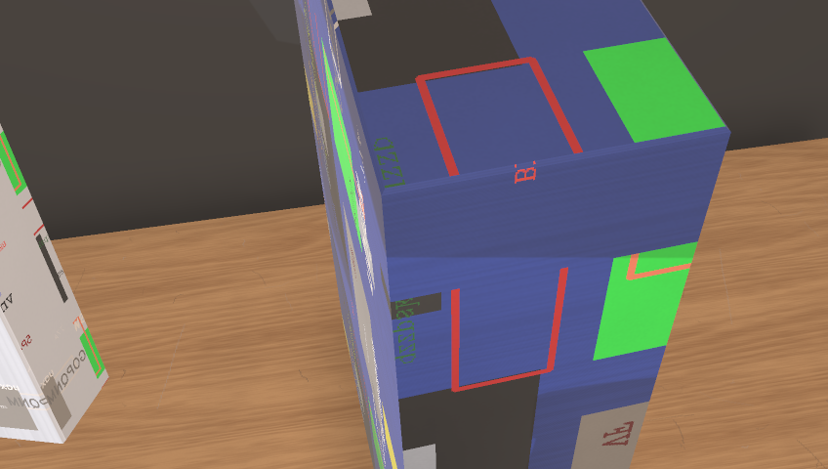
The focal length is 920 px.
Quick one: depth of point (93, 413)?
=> 45.8 cm
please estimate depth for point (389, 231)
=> 15.2 cm
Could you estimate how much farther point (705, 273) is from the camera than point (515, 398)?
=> 30.4 cm
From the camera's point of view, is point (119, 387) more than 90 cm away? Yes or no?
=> no
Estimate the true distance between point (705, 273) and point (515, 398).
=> 33.4 cm
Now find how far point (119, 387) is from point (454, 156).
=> 36.6 cm
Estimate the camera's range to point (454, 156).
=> 14.9 cm
